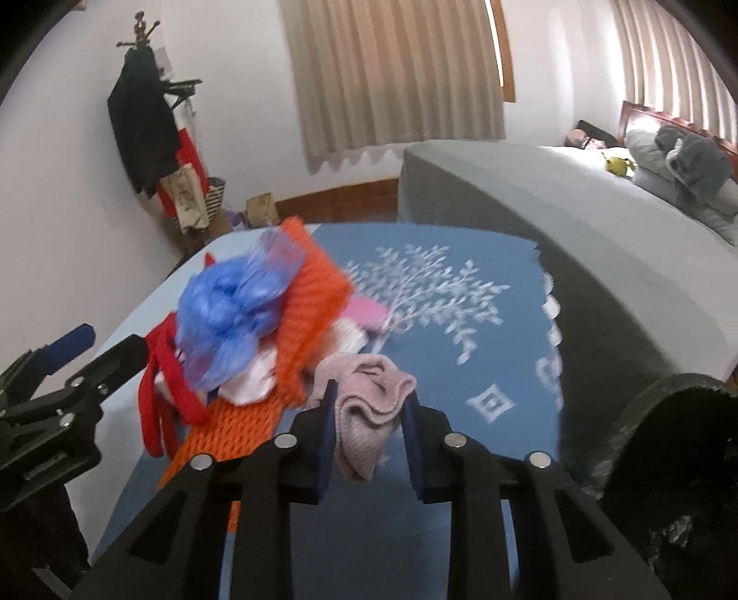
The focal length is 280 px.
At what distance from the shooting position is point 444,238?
1.187 feet

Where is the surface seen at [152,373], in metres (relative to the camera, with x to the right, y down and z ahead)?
(-0.163, 0.044, 0.162)

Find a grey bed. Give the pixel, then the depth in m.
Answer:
(554, 193), 0.620 m

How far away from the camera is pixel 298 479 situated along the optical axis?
0.064 m

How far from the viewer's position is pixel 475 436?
0.527 feet

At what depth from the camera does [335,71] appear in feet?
4.508

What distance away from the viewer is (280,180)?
6.264ft

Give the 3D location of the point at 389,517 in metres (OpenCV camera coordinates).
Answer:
(0.011, 0.115, 0.130)

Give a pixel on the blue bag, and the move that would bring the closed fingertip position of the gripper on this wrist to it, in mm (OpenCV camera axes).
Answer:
(230, 318), offset (-95, -34, 45)

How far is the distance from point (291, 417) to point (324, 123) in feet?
6.667

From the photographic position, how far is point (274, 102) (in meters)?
1.493

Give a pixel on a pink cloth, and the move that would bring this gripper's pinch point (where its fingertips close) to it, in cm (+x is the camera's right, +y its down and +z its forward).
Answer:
[369, 401], offset (-0.1, -0.3, -2.4)

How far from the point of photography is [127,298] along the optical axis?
99.2 cm

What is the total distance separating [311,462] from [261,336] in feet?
0.450

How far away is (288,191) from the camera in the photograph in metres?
1.983

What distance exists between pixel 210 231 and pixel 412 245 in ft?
5.327

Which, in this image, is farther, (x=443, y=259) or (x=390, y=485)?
(x=443, y=259)

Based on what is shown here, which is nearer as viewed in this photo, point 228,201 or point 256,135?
point 256,135

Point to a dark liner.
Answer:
(669, 466)

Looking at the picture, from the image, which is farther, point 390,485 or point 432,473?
point 390,485

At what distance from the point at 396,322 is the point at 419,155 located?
4.316ft
